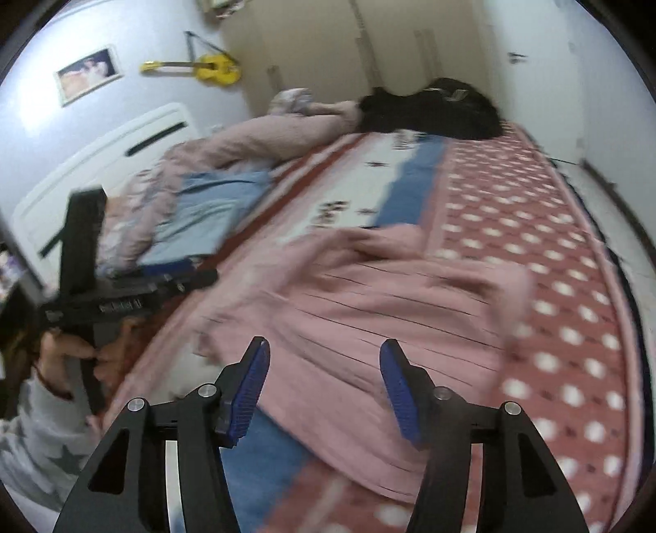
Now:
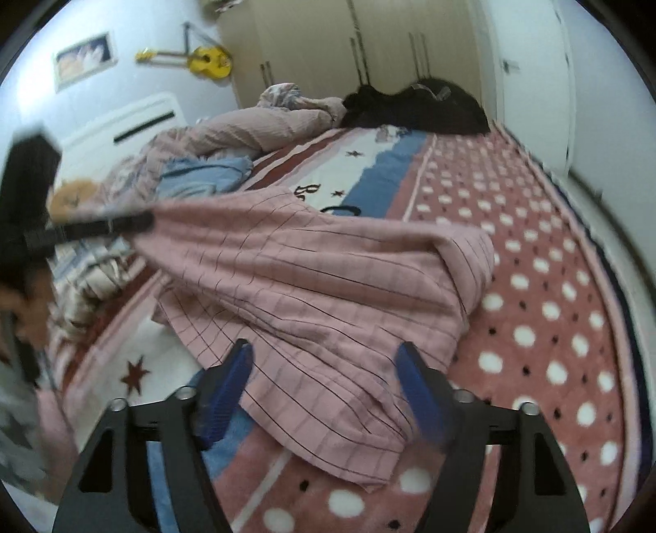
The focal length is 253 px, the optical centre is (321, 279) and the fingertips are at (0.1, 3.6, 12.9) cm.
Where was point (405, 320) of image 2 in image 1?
[447, 357]
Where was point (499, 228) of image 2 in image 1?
[525, 248]
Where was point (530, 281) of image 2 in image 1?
[554, 305]
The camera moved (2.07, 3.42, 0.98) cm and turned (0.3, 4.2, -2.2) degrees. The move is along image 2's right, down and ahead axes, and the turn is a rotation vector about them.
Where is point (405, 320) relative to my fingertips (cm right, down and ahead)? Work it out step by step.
Same point in image 1: (447, 357)
Lens distortion: too large to triangulate
Estimated depth ≈ 14.1 cm
Right of the camera ≈ 4.9 cm
Down from the camera ≈ 2.5 cm
From the fingertips = (right, down, depth) - fingertips = (4.9, 2.5, 14.1) - (0.1, 3.6, 12.9) = (4.8, -1.1, 1.2) cm
If I closed now, would that point be between the fingertips? maybe
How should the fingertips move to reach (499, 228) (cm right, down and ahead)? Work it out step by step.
Same point in image 1: (525, 248)
Lens distortion: too large to triangulate
Estimated depth ≈ 24.1 cm
Right of the camera ≈ 21.1 cm
Down from the camera ≈ -6.0 cm
From the fingertips = (right, down, depth) - fingertips = (21.1, -6.0, 24.1) - (0.1, 3.6, 12.9) = (21.0, -9.6, 11.2) cm
If I closed now, would that point be between the fingertips? no
